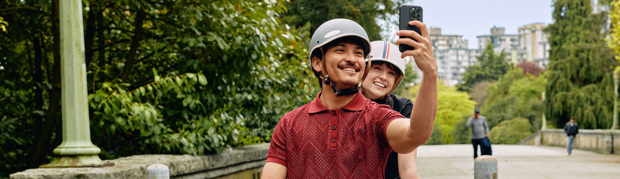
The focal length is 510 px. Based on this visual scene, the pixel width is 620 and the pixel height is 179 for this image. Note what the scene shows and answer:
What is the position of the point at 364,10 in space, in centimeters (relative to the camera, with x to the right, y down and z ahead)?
(181, -266, 1700)

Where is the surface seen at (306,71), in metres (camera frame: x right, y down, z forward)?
(-0.05, -0.24, 6.88)

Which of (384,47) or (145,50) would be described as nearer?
(384,47)

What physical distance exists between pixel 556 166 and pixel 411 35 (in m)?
14.3

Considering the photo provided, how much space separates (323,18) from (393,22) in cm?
399

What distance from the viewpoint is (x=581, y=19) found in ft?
104

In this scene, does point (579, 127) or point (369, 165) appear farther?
point (579, 127)

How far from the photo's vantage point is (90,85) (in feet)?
16.7

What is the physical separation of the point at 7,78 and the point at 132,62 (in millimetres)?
1363

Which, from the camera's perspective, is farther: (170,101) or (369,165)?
(170,101)

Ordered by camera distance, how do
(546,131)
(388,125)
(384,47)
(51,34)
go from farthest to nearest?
1. (546,131)
2. (51,34)
3. (384,47)
4. (388,125)

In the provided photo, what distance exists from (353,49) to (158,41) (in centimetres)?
452

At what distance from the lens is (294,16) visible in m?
14.6

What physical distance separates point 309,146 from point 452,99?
1897 inches

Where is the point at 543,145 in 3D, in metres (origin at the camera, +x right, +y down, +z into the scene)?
(12.36, 2.97, 26.84)

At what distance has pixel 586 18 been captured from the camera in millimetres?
31438

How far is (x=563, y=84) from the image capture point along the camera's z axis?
101 feet

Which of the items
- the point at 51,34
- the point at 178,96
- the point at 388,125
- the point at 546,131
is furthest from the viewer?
the point at 546,131

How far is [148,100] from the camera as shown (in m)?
5.16

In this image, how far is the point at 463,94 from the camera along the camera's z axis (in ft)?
165

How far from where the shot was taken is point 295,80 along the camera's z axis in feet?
21.2

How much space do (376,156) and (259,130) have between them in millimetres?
7108

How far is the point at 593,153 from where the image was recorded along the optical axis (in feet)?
64.5
